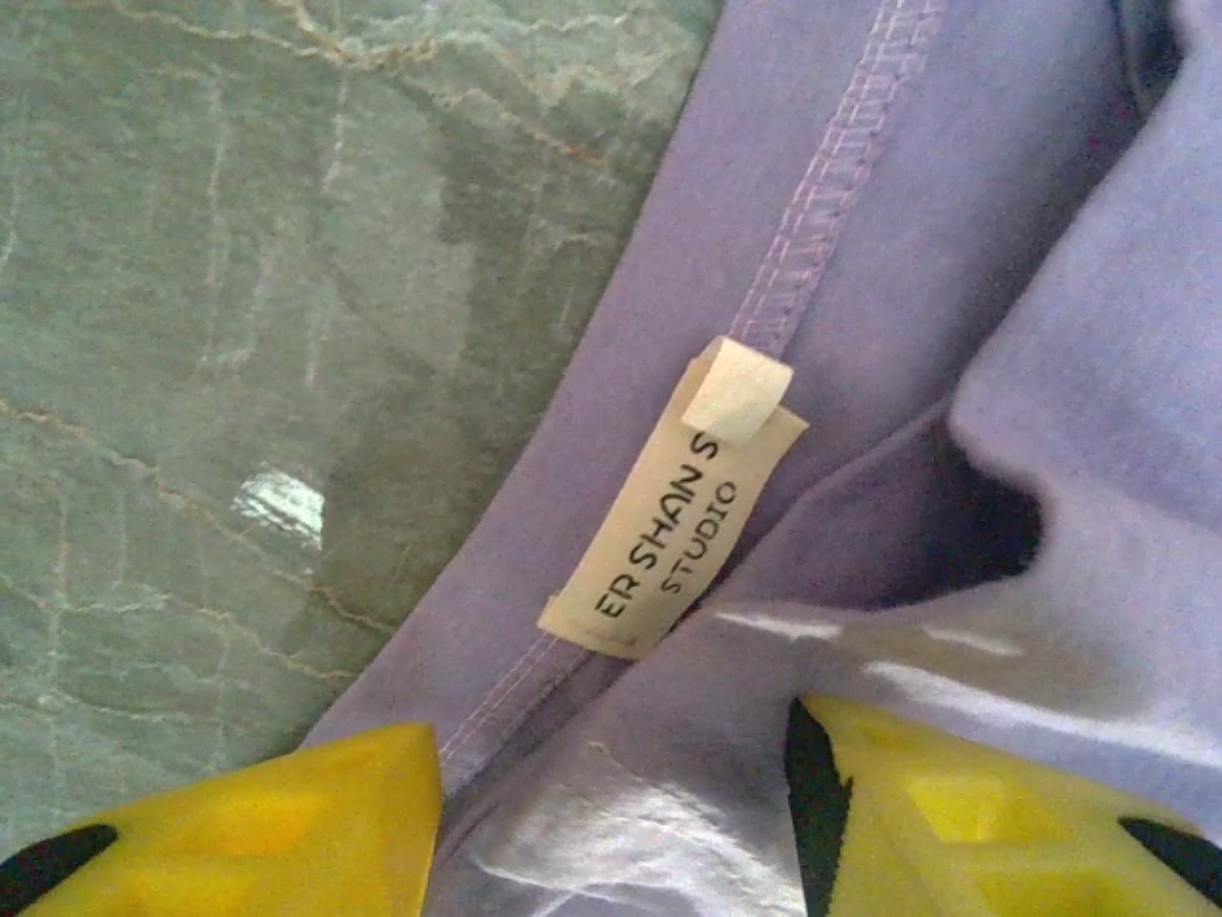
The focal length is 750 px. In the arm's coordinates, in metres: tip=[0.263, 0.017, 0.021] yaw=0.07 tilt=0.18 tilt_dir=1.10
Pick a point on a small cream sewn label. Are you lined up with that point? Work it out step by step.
Small cream sewn label: pixel (673, 526)
Spot straight below the gripper: (608, 717)
Gap right in the image ≈ 0.009 m
Gap up in the image ≈ 0.025 m
Image right, in the arm's axes = (cos(yaw), sin(yaw)) = (cos(0.07), sin(0.07)) = (0.998, 0.070)
Image up, in the arm's axes = (-sin(yaw), cos(yaw)) = (-0.070, 0.998)
Move = gap right × image right + gap up × image up = 0.009 × (0.998, 0.070) + 0.025 × (-0.070, 0.998) = (0.007, 0.026) m
Target = tip + move = (0.263, 0.017) + (0.007, 0.026) = (0.270, 0.043) m
Distance to move = √(0.007² + 0.026²) = 0.027 m
Lined up (within 0.02 m)? 0.027 ≥ 0.02, so no
